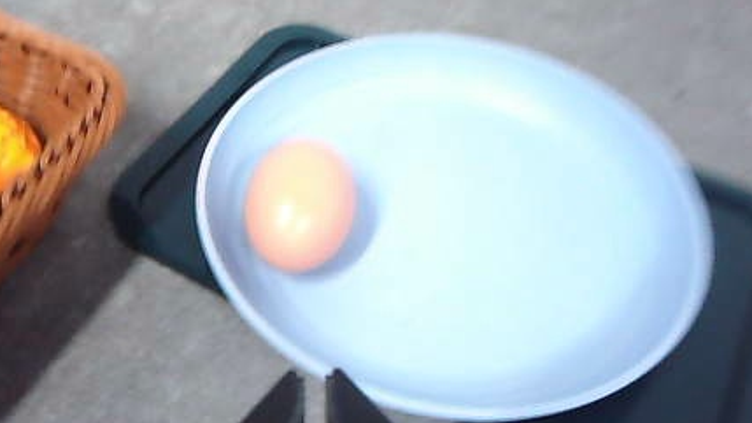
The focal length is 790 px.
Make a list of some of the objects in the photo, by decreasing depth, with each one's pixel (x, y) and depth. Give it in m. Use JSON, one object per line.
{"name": "light blue plate", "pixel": [524, 243], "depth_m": 0.326}
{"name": "orange egg", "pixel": [298, 211], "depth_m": 0.291}

